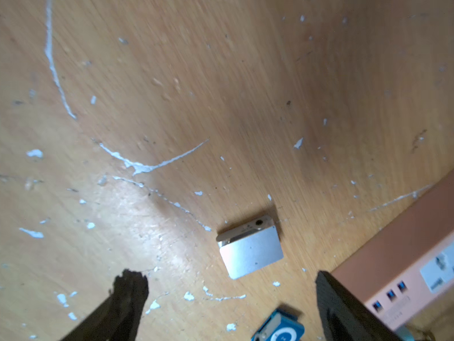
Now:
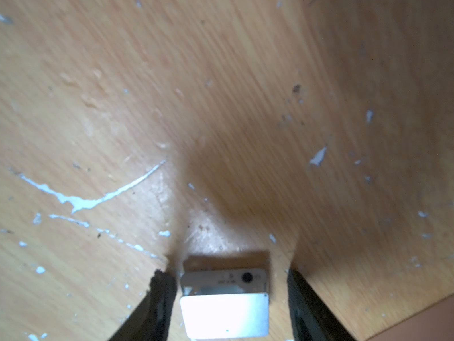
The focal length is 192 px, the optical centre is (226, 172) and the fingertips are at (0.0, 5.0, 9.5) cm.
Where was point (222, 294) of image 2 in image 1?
[247, 236]
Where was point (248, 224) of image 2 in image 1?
[255, 187]
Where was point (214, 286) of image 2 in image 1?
[239, 234]
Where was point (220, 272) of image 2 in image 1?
[240, 226]
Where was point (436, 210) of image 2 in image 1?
[359, 179]
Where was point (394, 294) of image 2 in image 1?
[340, 239]
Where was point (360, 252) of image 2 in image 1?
[320, 208]
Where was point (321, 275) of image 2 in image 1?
[298, 226]
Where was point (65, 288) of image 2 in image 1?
[108, 243]
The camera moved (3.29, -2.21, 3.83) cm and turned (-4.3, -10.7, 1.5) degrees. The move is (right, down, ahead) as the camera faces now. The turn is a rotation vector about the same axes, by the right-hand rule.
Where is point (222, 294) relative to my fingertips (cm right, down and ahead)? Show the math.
Match in image 1: (247, 236)
Lens distortion: small
Without the rotation = (247, 236) rotated by (4.3, 10.7, -1.5) degrees = (285, 221)
Parallax in y = 221 - 294 = -73 px
Pixels from centre = 221 - 172 = 49 px
Depth = (focal length * move down - pixels from centre * move ahead) / parallax = (192 * (-2.21) - 49 * 3.83) / (-73) = (-424.32 - 187.67) / (-73) = -611.99 / (-73) = 8.4 cm
Right of the camera ~ -0.2 cm
Down from the camera ~ 5.0 cm
From the fingertips = (right, down, depth) - fingertips = (-0.2, 5.0, 8.4) - (0.0, 5.0, 9.5) = (-0.2, 0.0, -1.1) cm
Between the fingers? yes
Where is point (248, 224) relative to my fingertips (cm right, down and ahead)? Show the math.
Match in image 1: (255, 187)
Lens distortion: small
Without the rotation = (255, 187) rotated by (4.3, 10.7, -1.5) degrees = (293, 172)
Parallax in y = 172 - 224 = -52 px
Pixels from centre = 172 - 172 = 0 px
Depth = (focal length * move down - pixels from centre * move ahead) / parallax = (192 * (-2.21) - 0 * 3.83) / (-52) = (-424.32 - 0) / (-52) = -424.32 / (-52) = 8.2 cm
Right of the camera = (x - centre x) * depth / focal length = (248 - 226) * 8.2 / 192 = 0.9 cm
Down from the camera = (y - centre y) * depth / focal length = (224 - 172) * 8.2 / 192 = 2.2 cm
From the fingertips = (right, down, depth) - fingertips = (0.9, 2.2, 8.2) - (0.0, 5.0, 9.5) = (0.9, -2.8, -1.3) cm
Between the fingers? no
